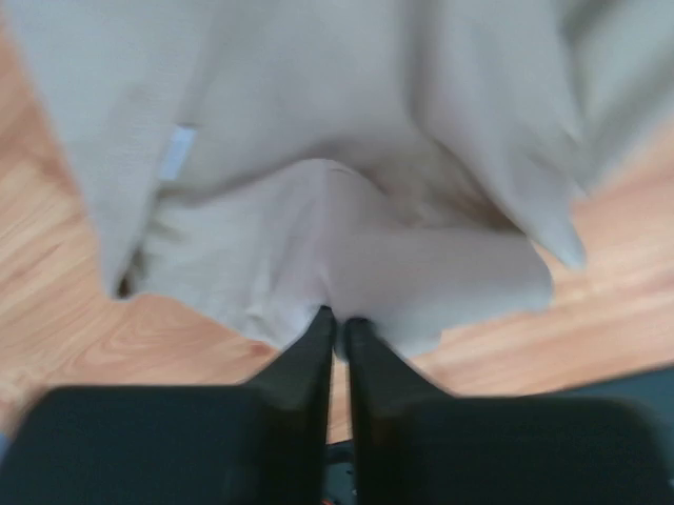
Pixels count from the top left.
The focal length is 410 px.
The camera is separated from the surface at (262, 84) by 7.4 inches.
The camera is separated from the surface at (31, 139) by 9.0 inches.
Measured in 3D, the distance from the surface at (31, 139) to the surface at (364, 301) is 8.7 inches.
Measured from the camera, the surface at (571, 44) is 6.3 inches away.
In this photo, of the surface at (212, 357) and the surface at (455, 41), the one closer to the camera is the surface at (455, 41).
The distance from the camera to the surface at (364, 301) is 5.5 inches.
